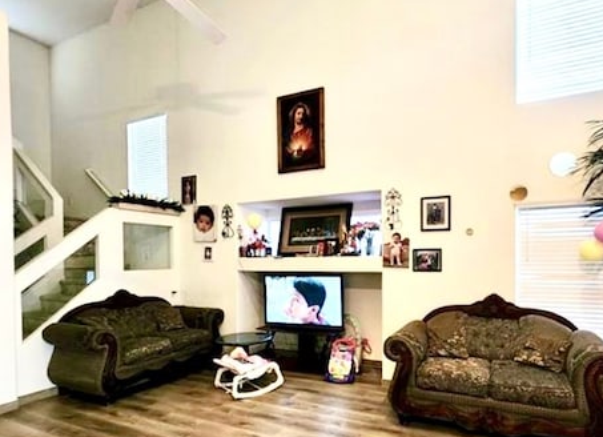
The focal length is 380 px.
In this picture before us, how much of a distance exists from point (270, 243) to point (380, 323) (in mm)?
1936

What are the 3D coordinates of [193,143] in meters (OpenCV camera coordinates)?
(-1.52, -1.06, 5.76)

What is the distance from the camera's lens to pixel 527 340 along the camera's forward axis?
10.2 ft

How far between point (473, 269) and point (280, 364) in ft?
9.20

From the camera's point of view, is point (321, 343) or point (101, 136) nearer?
point (321, 343)

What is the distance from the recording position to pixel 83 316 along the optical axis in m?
4.42

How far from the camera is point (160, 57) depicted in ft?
20.7

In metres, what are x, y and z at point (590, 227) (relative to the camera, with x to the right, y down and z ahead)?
(2.66, 0.08, 3.22)

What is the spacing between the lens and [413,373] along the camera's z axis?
9.86ft

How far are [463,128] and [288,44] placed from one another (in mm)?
2516

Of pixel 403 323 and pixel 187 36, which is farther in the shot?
pixel 187 36

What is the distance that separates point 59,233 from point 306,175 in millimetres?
3984

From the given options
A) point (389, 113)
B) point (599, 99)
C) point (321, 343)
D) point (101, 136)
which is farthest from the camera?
point (101, 136)

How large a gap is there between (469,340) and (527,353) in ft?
1.67

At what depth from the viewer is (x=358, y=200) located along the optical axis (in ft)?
15.9

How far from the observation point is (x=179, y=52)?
607cm

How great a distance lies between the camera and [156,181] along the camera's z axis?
6285 mm

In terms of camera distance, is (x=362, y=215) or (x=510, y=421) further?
(x=362, y=215)

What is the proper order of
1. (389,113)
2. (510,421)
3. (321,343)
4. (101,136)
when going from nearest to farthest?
(510,421), (389,113), (321,343), (101,136)

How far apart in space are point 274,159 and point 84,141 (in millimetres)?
4175

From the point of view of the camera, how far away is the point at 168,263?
18.6 feet

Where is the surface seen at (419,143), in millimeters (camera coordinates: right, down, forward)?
(1295, -800, 4046)

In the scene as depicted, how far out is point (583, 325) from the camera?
3.19 m
